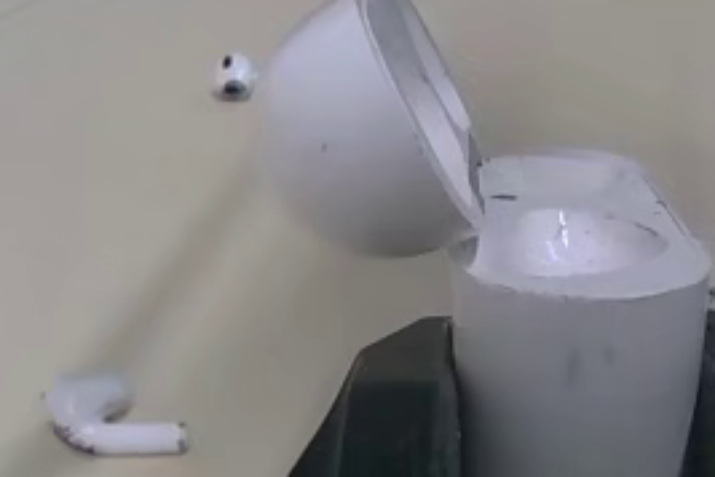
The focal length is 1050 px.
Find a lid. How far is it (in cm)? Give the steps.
Position in the image: (370, 162)
Endpoints: (310, 18), (416, 252)
Size in pixels = √((416 - 310)² + (252 - 18)²) = 257 px
Physical size ≈ 2.0 cm
Distance = focal length · physical size / size in pixels = 1050 · 2.0 / 257 = 8.2 cm
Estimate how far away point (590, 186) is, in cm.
8.6
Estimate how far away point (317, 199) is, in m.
0.084
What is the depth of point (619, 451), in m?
0.079
